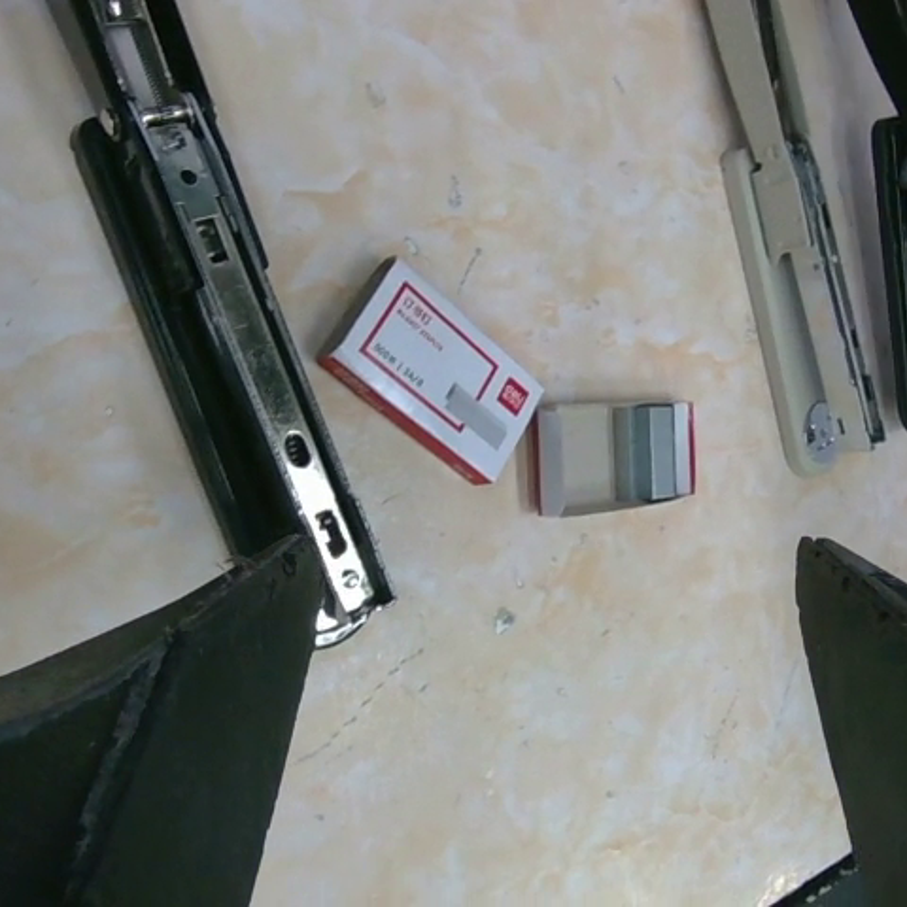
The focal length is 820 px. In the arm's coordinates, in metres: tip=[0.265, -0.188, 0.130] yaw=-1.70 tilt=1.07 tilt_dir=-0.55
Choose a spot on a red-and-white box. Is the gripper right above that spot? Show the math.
Red-and-white box: pixel (412, 358)
Going straight down, the gripper lands at: (359, 539)
Offset right in the picture: about 0.021 m
Offset up in the picture: about 0.053 m
Picture right, in the arm's axes = (cos(yaw), sin(yaw)) = (cos(-1.70), sin(-1.70)) = (-0.129, -0.992)
Picture up, in the arm's axes = (-sin(yaw), cos(yaw)) = (0.992, -0.129)
Move = offset right * picture right + offset up * picture up = 0.021 * (-0.129, -0.992) + 0.053 * (0.992, -0.129) = (0.050, -0.028) m
Target = tip + move = (0.265, -0.188) + (0.050, -0.028) = (0.315, -0.216) m
Distance to move = sqrt(0.050^2 + (-0.028)^2) = 0.057 m
Lined up (within 0.02 m)? 0.057 >= 0.02, so no
